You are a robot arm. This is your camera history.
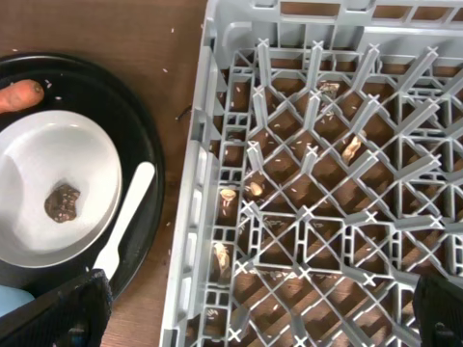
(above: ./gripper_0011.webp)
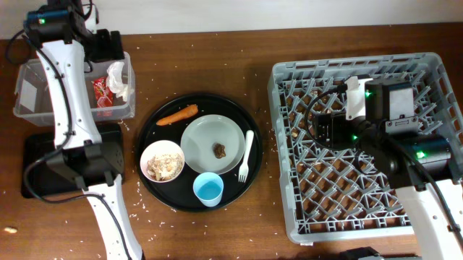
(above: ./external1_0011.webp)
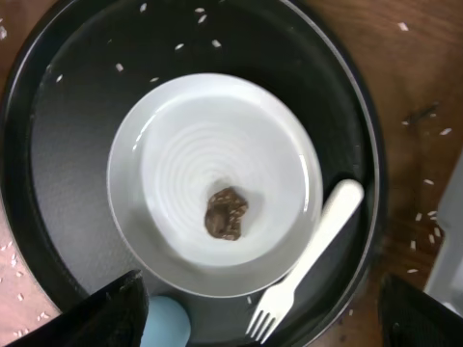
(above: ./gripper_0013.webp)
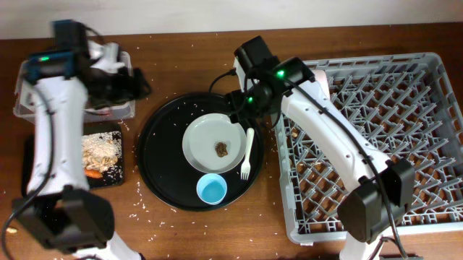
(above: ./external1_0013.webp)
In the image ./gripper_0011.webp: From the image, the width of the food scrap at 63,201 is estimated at 4 cm.
